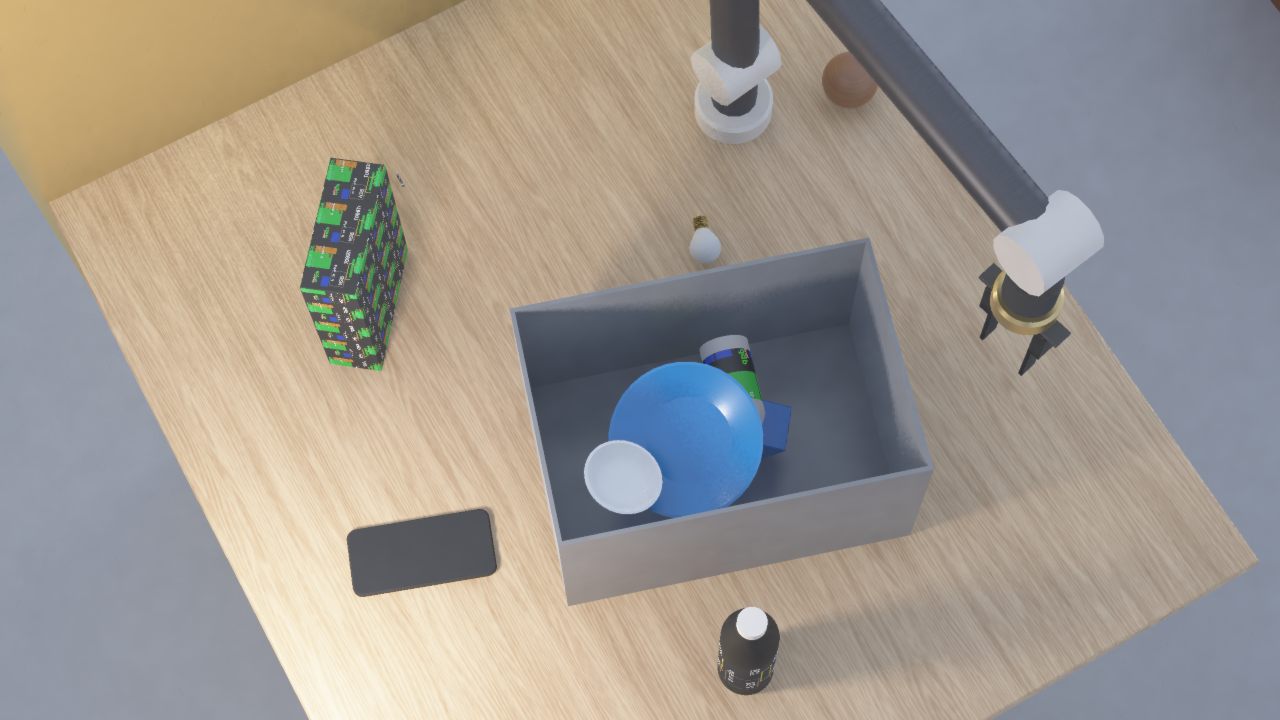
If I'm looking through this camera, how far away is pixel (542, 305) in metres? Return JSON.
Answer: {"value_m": 2.15}
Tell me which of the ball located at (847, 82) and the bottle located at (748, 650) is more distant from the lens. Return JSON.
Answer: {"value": "ball"}
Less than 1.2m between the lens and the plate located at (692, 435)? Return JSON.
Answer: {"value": false}
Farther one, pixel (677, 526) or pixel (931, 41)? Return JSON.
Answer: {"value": "pixel (931, 41)"}
